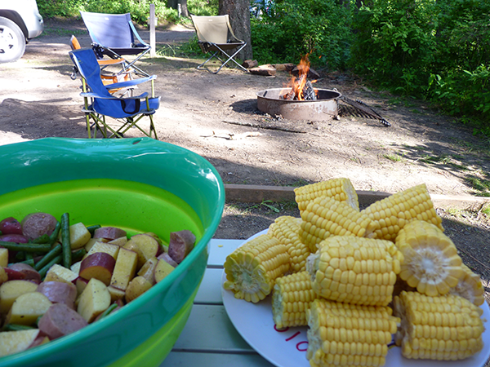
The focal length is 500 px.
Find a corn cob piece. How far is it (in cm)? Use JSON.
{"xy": [355, 270], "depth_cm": 38.9}
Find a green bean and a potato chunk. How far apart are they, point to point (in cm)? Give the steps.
Green bean: at (65, 240), depth: about 46.2 cm
Potato chunk: at (28, 308), depth: about 35.3 cm
Gap across the image: about 3.8 cm
Depth gap = 46.2 - 35.3 = 10.9 cm
Straight-line distance = sqrt(gap across the image^2 + depth gap^2) = sqrt(3.8^2 + 10.9^2) = 11.5 cm
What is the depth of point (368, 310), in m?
0.404
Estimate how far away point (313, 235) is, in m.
0.460
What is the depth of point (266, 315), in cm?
43.7
